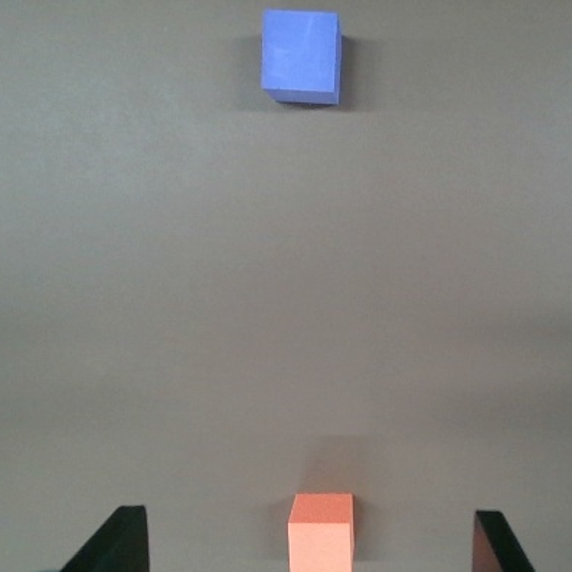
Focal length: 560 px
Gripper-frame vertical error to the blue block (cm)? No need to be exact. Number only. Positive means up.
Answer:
25
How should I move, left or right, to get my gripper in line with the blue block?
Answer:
left
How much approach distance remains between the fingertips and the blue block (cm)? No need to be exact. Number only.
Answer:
31
